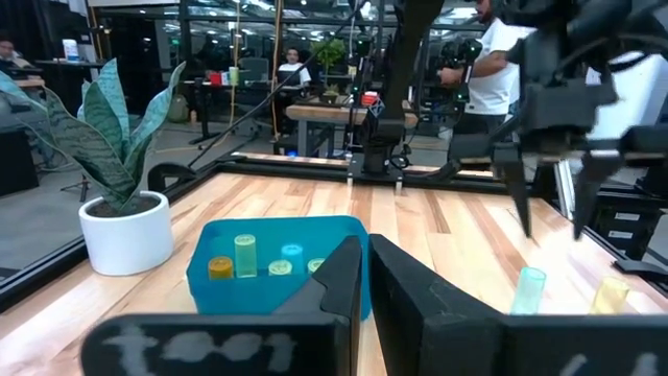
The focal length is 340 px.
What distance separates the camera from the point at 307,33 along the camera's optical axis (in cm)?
404.1

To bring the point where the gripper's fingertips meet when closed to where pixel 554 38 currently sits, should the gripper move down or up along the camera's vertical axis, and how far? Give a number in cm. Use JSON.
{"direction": "up", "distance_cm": 16.6}

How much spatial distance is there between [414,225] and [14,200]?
10.245ft

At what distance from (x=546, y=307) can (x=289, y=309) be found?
42.6cm

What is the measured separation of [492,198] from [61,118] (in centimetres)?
71.2

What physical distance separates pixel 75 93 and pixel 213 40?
1612 mm

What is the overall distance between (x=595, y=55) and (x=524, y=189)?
0.131 meters

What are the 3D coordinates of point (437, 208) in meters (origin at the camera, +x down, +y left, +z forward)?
(0.033, -0.193, 0.645)

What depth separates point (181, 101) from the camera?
14.902 ft

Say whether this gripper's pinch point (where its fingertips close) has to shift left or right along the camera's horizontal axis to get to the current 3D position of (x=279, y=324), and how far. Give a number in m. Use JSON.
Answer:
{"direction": "left", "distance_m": 0.016}

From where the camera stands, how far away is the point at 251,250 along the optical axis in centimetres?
37.0

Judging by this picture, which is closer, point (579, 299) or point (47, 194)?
point (579, 299)

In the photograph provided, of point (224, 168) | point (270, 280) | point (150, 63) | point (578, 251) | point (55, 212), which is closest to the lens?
point (270, 280)

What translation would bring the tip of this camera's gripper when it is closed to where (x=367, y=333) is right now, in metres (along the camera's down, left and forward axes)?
(0.123, -0.021, 0.227)

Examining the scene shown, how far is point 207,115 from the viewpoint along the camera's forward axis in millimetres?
4020

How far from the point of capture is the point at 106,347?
3.5 cm

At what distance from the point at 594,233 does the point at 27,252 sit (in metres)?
2.501

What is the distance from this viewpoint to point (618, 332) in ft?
0.120

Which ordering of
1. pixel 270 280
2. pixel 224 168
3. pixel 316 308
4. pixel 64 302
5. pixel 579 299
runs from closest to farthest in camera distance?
1. pixel 316 308
2. pixel 270 280
3. pixel 64 302
4. pixel 579 299
5. pixel 224 168

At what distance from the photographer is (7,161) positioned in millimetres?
2498

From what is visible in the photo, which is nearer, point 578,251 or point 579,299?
point 579,299

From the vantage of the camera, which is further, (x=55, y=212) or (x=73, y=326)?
(x=55, y=212)

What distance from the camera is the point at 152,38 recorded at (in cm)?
419.4

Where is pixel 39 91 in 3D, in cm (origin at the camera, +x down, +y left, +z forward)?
(-89.4, 266.5, 299.5)

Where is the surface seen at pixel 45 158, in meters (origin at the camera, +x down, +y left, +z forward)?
(-0.300, 2.646, 3.035)

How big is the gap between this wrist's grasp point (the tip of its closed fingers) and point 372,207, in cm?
52.8

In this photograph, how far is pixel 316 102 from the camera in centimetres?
217.7
